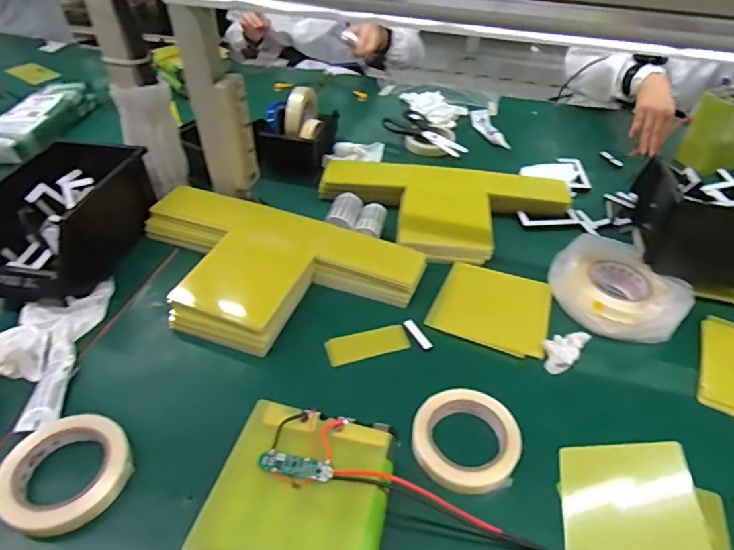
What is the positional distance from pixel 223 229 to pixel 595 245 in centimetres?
54.8

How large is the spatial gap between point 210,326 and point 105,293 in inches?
7.09

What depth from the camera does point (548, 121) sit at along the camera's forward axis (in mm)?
1112

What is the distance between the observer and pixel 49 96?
3.356ft

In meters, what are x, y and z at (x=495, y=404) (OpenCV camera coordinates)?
(0.142, 0.144, 0.540)

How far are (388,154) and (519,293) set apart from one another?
446 millimetres

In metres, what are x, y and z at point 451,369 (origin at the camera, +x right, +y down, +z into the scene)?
(0.106, 0.118, 0.608)

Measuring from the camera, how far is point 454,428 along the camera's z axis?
553 millimetres

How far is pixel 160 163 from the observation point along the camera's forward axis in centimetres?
80.7

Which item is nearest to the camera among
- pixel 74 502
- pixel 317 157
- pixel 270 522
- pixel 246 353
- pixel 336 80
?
pixel 270 522

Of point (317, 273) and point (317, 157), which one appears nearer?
point (317, 273)

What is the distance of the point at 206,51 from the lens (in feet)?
2.185

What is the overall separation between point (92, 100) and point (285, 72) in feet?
1.605

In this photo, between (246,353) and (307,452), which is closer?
(307,452)

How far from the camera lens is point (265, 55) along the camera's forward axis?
1.536 meters

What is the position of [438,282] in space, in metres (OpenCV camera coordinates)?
(0.105, 0.010, 0.712)

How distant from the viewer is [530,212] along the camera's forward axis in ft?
2.733

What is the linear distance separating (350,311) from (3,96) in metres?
0.907

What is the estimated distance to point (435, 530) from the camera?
1.514 feet

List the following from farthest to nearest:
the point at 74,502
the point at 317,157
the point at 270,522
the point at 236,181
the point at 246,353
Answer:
the point at 317,157 > the point at 236,181 > the point at 246,353 > the point at 74,502 > the point at 270,522

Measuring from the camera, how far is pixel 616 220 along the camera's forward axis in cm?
81.3

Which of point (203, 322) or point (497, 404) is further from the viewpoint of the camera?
point (203, 322)

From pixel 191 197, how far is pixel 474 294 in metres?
0.461
